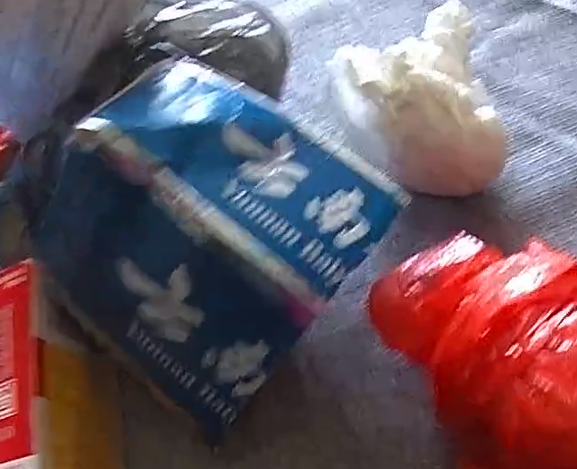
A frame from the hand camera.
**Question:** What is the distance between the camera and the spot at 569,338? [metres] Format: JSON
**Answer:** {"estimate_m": 0.091}

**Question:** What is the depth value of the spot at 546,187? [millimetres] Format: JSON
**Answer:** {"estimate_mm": 143}

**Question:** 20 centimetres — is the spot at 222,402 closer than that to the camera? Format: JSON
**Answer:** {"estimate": true}

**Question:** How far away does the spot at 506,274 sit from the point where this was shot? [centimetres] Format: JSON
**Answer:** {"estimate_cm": 10.3}

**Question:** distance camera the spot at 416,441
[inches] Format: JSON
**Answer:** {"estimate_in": 4.9}

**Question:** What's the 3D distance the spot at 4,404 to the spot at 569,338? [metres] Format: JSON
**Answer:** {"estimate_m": 0.122}

